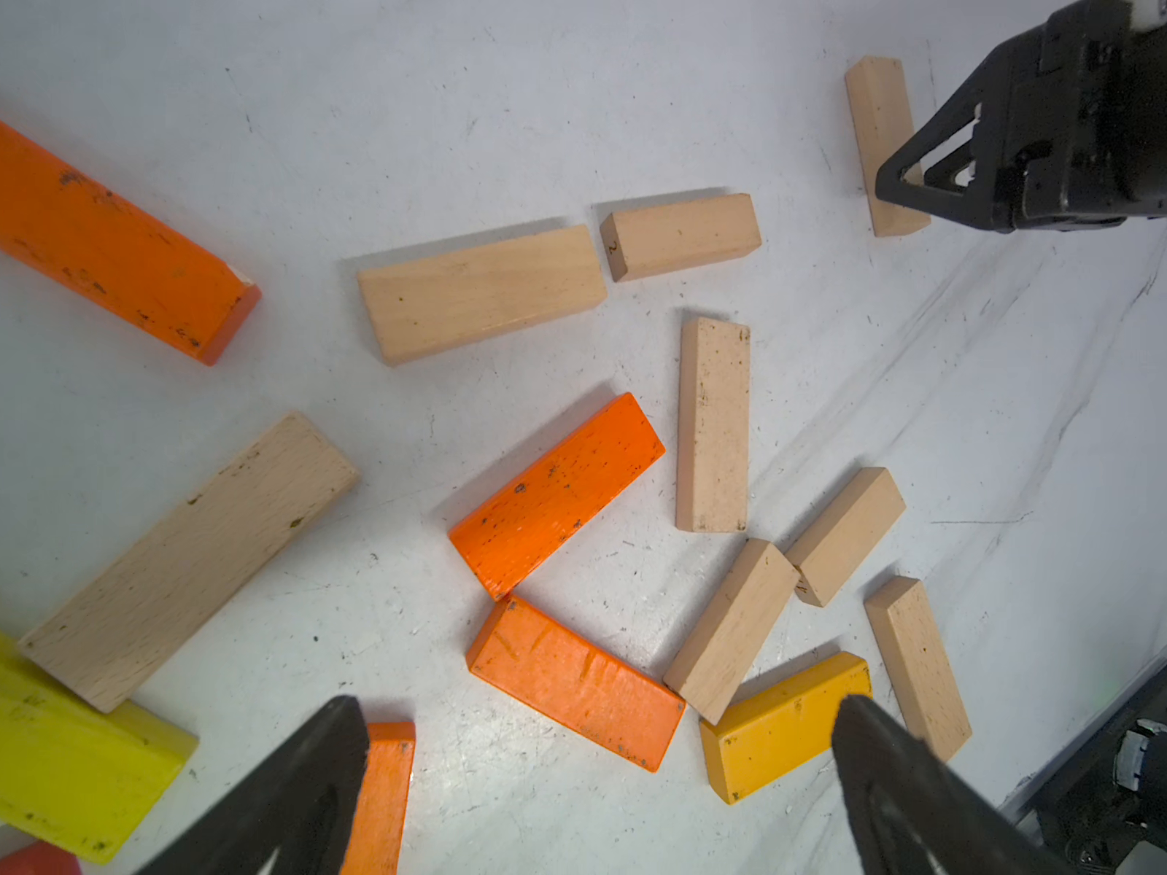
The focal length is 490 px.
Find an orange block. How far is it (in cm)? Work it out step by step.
Pixel: (114, 241)
Edge pixels: (26, 263), (82, 174)
Span in pixels = sqrt((82 - 26)^2 + (263 - 174)^2) = 105 px
Physical span: about 2.8 cm
Depth = focal length * physical span / span in pixels = 490 * 2.8 / 105 = 13.1 cm
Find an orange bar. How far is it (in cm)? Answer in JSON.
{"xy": [527, 654], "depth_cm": 18.1}
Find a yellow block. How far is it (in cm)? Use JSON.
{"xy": [770, 733], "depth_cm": 21.8}
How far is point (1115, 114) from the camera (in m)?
0.18
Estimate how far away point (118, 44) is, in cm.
15.5
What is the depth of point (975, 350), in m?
0.31
